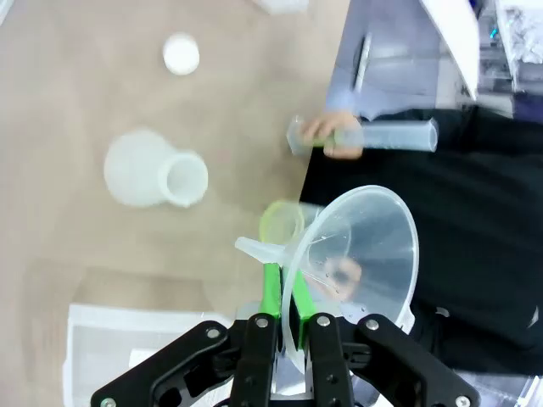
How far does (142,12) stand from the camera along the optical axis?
35.1cm

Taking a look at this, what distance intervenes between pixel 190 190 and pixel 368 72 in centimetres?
222.1

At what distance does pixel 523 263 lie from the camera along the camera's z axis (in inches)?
14.29

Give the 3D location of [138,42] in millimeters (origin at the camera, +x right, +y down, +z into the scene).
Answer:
(-189, -235, 360)

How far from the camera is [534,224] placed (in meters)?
0.356

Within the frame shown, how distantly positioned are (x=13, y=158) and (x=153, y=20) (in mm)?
271

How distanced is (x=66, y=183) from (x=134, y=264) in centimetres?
15.4

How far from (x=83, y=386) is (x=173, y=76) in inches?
20.08

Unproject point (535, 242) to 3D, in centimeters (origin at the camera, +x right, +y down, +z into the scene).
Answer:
(41.2, 5.0, 35.3)

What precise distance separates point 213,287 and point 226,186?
0.174 metres

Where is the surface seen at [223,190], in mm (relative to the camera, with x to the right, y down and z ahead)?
(-80, -32, 496)

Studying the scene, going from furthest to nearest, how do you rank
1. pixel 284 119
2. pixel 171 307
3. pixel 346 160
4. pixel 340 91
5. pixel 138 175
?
pixel 340 91 > pixel 346 160 > pixel 284 119 > pixel 171 307 > pixel 138 175

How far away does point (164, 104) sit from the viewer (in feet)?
1.332

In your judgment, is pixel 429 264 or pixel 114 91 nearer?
pixel 114 91

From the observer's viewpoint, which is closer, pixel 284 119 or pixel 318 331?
pixel 318 331

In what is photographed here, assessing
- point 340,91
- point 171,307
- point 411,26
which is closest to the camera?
point 171,307

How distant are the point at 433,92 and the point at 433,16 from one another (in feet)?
7.677

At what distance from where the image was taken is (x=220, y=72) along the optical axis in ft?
1.483

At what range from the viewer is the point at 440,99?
3.244 m

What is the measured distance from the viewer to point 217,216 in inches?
19.65

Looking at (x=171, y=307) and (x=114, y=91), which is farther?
(x=171, y=307)

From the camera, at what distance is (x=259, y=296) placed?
59.1 cm

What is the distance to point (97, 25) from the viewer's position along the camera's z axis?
1.037ft
